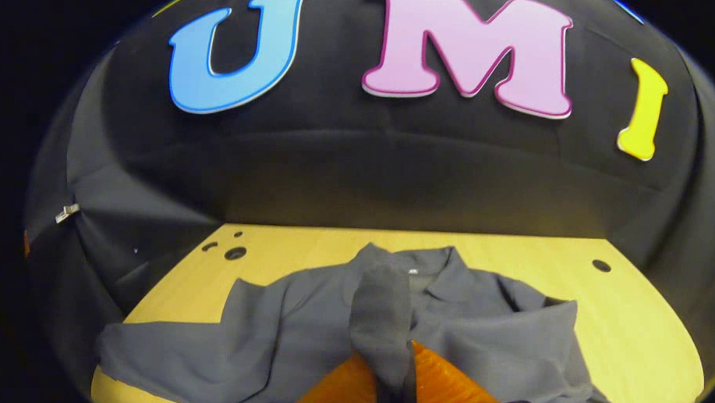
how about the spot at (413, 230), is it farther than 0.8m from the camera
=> No.
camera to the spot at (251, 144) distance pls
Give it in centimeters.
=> That's 43.5cm.
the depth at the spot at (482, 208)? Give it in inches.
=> The depth is 18.1in.
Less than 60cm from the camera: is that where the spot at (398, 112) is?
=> Yes.
